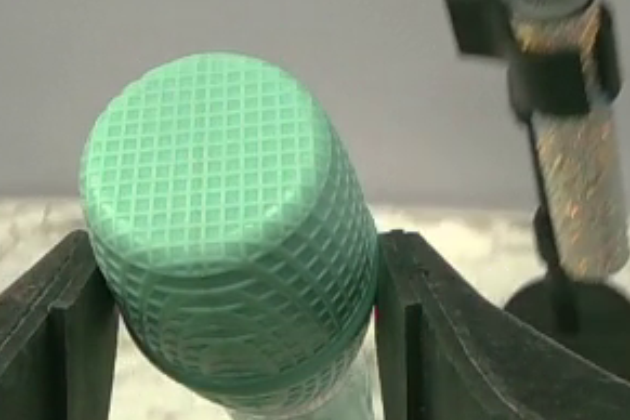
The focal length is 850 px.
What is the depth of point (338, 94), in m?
0.710
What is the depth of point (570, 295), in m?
0.603
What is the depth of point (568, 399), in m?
0.073
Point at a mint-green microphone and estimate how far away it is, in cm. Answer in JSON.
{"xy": [228, 219], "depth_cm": 10.9}
